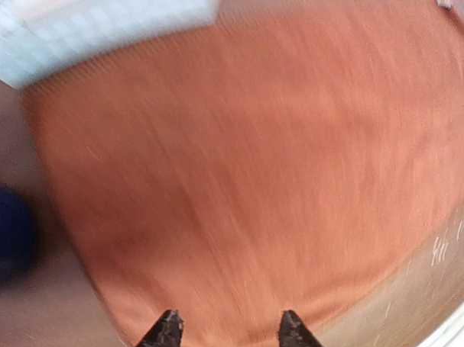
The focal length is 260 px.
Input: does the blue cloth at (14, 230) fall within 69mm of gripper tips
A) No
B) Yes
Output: A
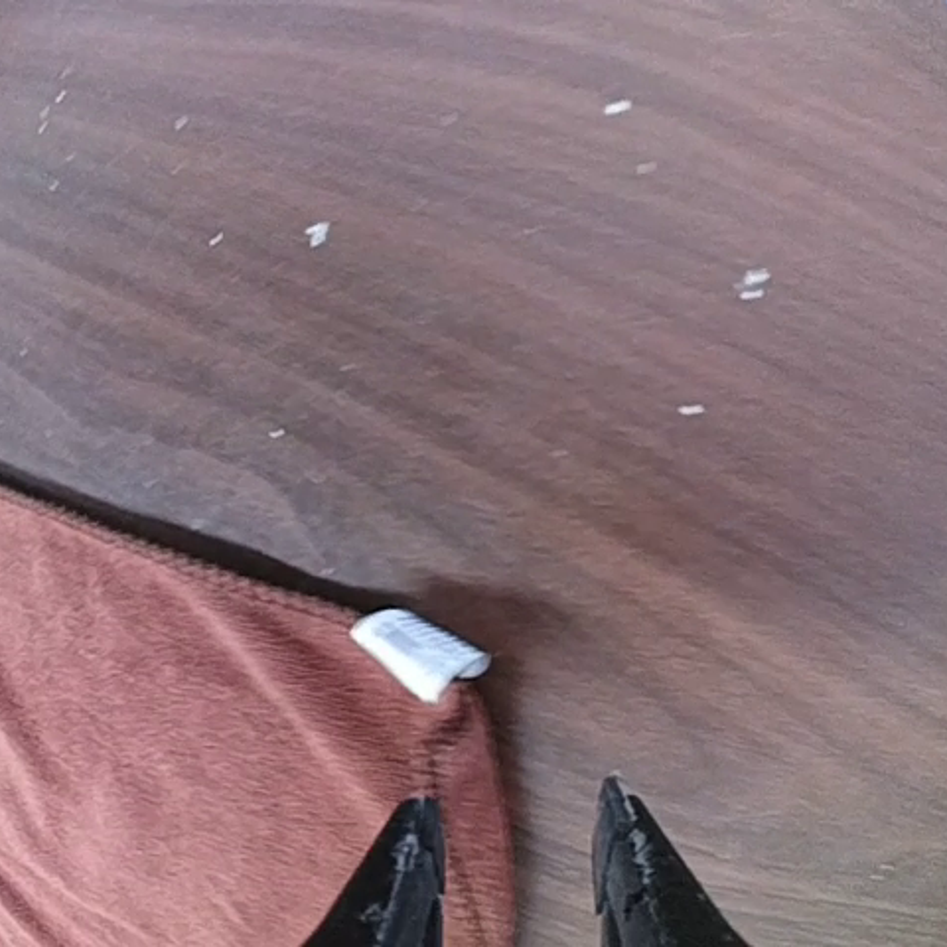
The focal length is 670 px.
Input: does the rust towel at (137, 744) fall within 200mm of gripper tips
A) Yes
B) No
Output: A
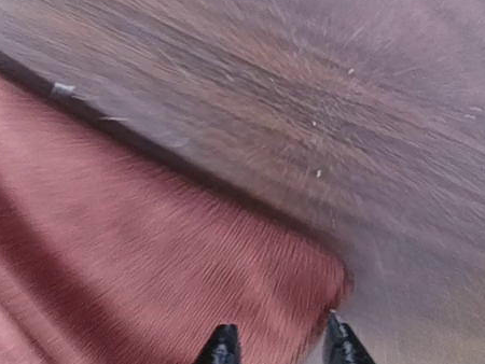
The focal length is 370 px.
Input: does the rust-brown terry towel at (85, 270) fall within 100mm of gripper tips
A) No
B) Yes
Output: B
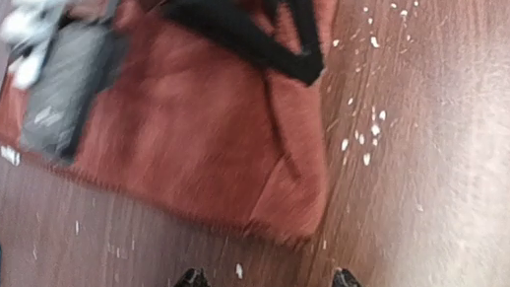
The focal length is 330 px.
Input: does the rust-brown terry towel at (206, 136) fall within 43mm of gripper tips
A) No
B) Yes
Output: A
